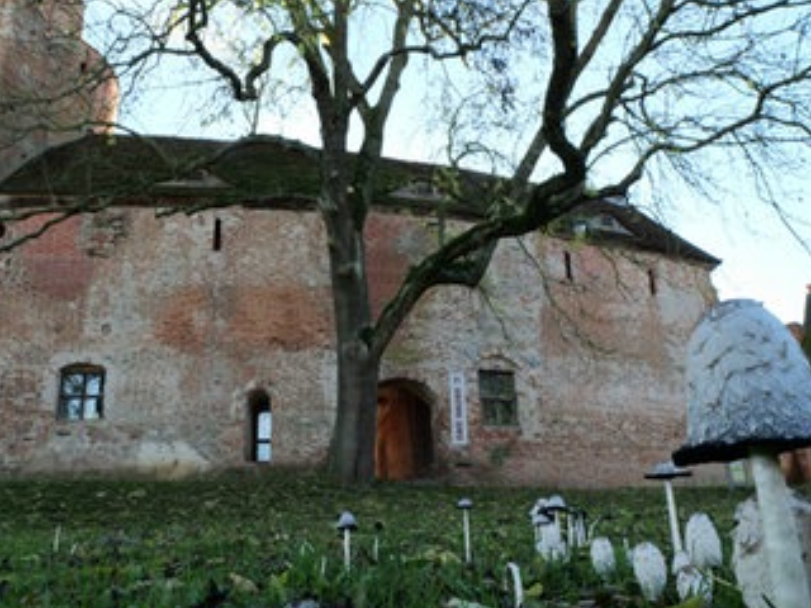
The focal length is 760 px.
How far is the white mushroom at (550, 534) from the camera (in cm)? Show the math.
Edges: (545, 514), (549, 562)
True size: about 21.5 cm
Size in the image = sqrt((549 - 545)^2 + (562 - 514)^2) = 48 px
Distance = focal length * true size / size in the image = 760 * 21.5 / 48 = 340.4 cm
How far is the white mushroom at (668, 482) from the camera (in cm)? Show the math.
Edges: (651, 467), (683, 551)
True size: about 34.8 cm
Size in the image = sqrt((683 - 651)^2 + (551 - 467)^2) = 90 px
Distance = focal length * true size / size in the image = 760 * 34.8 / 90 = 293.9 cm
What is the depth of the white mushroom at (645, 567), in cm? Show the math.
Edges: (641, 542), (658, 599)
True size: about 19.2 cm
Size in the image = sqrt((658 - 641)^2 + (599 - 542)^2) = 59 px
Distance = focal length * true size / size in the image = 760 * 19.2 / 59 = 247.3 cm
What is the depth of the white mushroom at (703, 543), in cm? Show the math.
Edges: (698, 512), (707, 568)
True size: about 20.8 cm
Size in the image = sqrt((707 - 698)^2 + (568 - 512)^2) = 57 px
Distance = focal length * true size / size in the image = 760 * 20.8 / 57 = 277.3 cm
